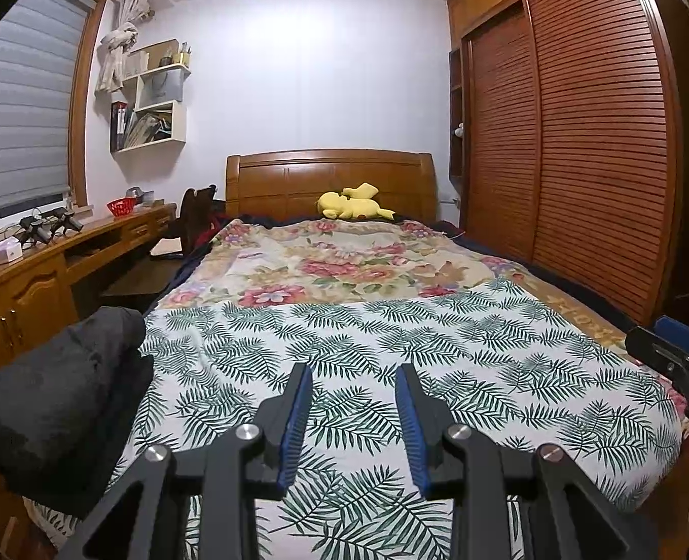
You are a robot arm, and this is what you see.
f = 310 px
Looking through the camera, the red basket at 121,207 is about 1.61 m away.
Relative to the camera, the floral quilt at 328,259 sits at a depth of 1.38 m.
Measured in 3D, the distance from the floral quilt at 328,259 to the bed at 330,178 is 0.92 m.
Comparing the louvred wardrobe at 586,133 with the bed at 330,178, the nearer to the camera is the louvred wardrobe.
The camera sees the yellow plush toy at 353,204 at a depth of 1.96 m.
The depth of the spot at pixel 505,335 is 0.69 m.
Out of the spot at pixel 450,149 and the spot at pixel 167,428, the one further from the camera is the spot at pixel 450,149.
